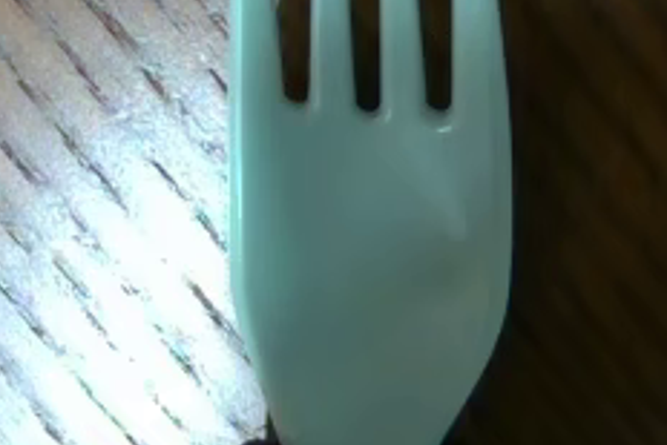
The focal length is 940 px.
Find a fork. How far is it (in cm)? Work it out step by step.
Position in the image: (369, 190)
Opposite edges: (231, 249), (510, 249)
Apparent span = 510 - 231 = 279 px
True span ≈ 2.4 cm
Depth = focal length × true span / apparent span = 940 × 2.4 / 279 = 8.1 cm
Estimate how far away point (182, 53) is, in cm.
8.3
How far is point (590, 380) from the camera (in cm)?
8.8
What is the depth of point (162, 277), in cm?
9.0
